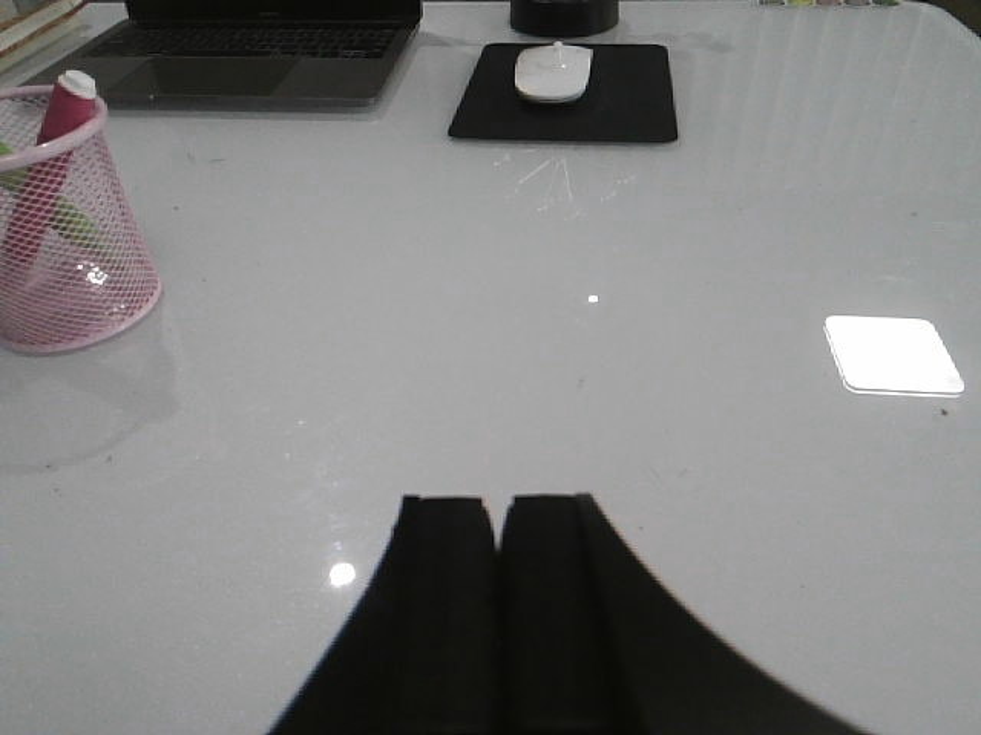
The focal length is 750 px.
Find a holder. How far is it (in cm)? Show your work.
Location: (68, 261)
Endpoints: (81, 71), (81, 348)
Apparent size = 348 - 71 = 277 px
Actual size ≈ 12.8 cm
Distance from the camera = focal length * actual size / apparent size = 750 * 12.8 / 277 = 34.7 cm
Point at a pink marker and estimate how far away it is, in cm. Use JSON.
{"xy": [69, 107], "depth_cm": 32.5}
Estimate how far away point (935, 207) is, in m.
0.449
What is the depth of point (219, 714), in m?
0.230
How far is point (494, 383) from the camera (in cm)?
34.1
